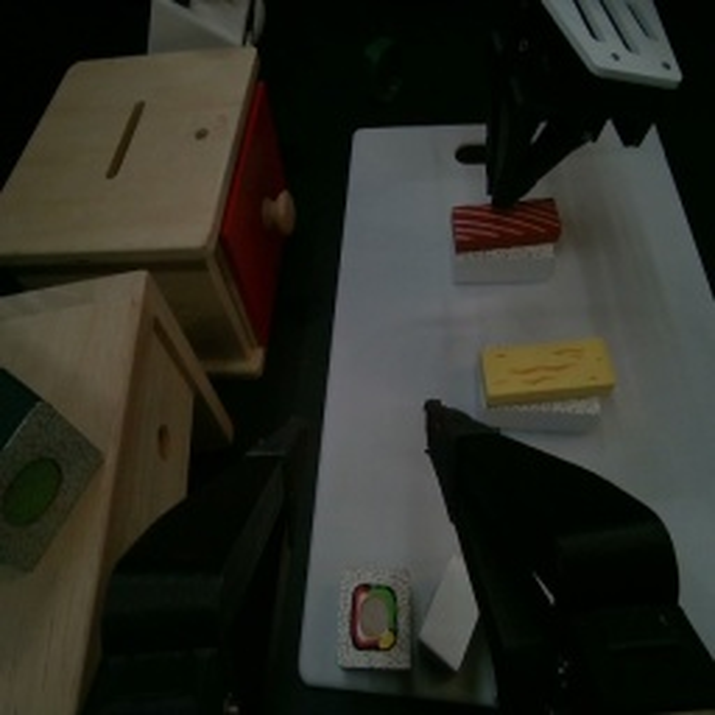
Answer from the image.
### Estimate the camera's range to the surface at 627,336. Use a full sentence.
Measured from the camera, the surface at 627,336 is 0.286 metres away.

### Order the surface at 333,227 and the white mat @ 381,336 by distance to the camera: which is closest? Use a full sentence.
In this photo, of the surface at 333,227 and the white mat @ 381,336, the one closer to the camera is the white mat @ 381,336.

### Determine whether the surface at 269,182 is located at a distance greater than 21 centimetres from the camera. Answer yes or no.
Yes.

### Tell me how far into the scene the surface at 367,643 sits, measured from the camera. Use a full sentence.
From the lens, the surface at 367,643 is about 0.220 metres away.

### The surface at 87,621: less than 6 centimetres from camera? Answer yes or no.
No.

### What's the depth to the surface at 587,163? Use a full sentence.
From the viewpoint of this photo, the surface at 587,163 is 0.350 metres away.

